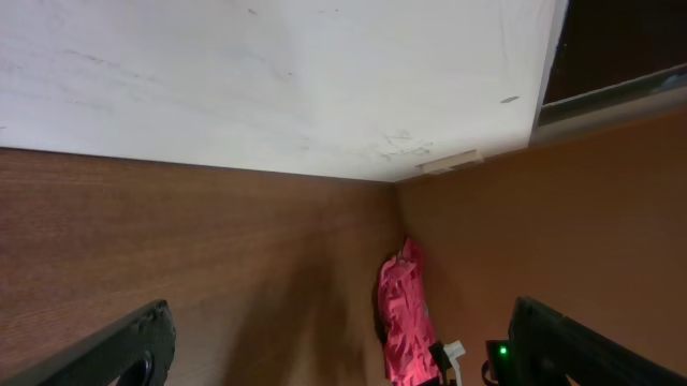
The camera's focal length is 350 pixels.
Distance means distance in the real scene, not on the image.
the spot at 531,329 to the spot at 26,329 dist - 31.1cm
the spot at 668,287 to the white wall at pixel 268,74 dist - 94.5cm
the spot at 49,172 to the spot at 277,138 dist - 19.1cm
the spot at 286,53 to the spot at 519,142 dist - 66.6cm
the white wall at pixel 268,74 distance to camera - 22.7cm
